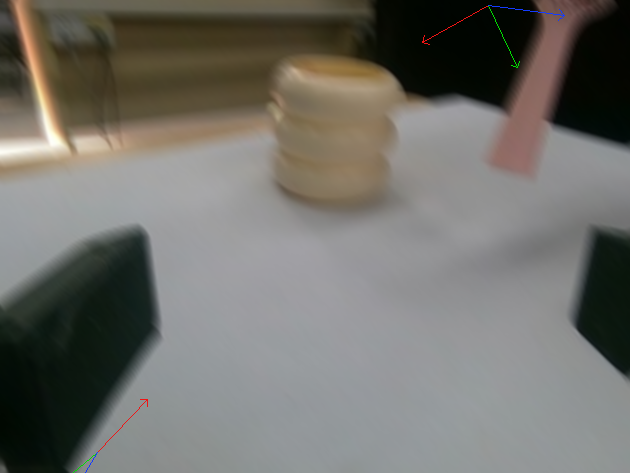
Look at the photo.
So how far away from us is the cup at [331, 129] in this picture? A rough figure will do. 32 cm.
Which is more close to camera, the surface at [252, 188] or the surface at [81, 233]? The surface at [81, 233].
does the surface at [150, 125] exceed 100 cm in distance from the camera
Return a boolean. True
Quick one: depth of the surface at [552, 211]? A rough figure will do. 38 cm.
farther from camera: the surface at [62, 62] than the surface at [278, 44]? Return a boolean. False
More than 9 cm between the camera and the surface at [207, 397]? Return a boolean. True
